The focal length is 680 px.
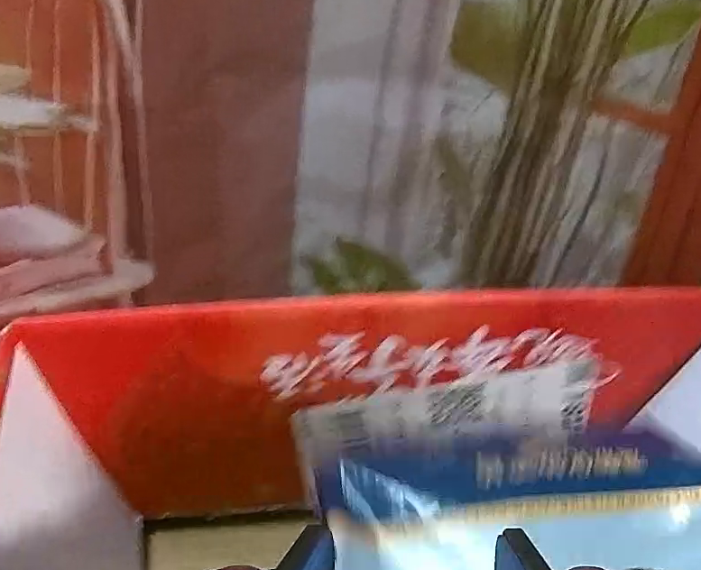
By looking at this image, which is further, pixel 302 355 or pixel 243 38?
pixel 243 38

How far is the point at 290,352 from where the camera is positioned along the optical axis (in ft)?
0.794

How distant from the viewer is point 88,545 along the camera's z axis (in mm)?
221

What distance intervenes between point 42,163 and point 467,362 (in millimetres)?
336

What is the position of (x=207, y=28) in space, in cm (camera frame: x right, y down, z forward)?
(-9.2, -16.4, 40.1)

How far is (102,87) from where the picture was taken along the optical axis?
0.411 meters

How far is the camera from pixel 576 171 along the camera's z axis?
50.3cm

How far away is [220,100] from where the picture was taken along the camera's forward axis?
0.436 m

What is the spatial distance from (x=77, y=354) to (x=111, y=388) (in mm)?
20

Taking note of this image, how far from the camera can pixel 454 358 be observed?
258mm

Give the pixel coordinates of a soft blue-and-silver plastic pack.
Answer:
[514,496]

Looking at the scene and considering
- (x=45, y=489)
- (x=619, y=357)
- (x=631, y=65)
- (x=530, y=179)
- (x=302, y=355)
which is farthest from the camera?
(x=530, y=179)

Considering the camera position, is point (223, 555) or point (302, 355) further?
point (223, 555)

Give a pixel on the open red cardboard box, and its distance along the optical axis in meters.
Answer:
(207,406), 0.249 meters

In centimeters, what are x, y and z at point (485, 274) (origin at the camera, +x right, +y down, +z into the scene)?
(11.4, -1.0, 56.5)

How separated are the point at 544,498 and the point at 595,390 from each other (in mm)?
134

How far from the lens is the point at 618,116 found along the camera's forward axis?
47.6cm

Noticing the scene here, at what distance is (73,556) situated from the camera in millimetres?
205

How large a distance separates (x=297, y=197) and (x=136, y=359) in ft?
0.925
